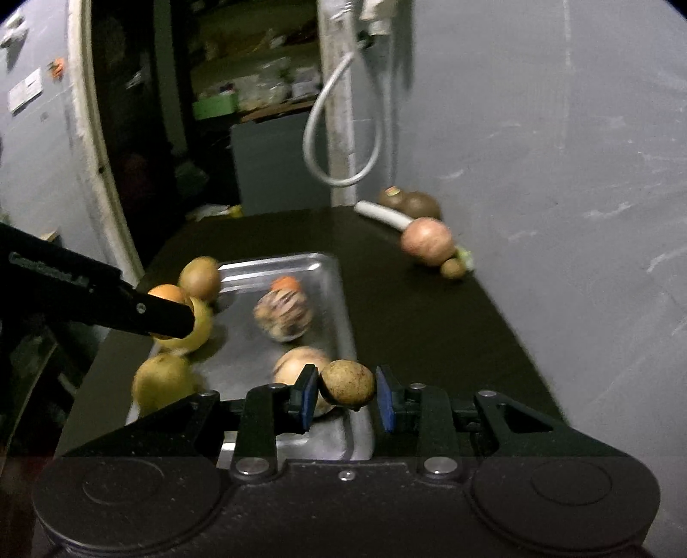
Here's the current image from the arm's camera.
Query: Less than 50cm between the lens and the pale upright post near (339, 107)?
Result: no
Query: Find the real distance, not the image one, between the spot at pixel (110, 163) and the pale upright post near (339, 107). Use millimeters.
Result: approx 709mm
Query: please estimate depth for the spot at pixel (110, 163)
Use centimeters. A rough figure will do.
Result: I'd estimate 72cm.
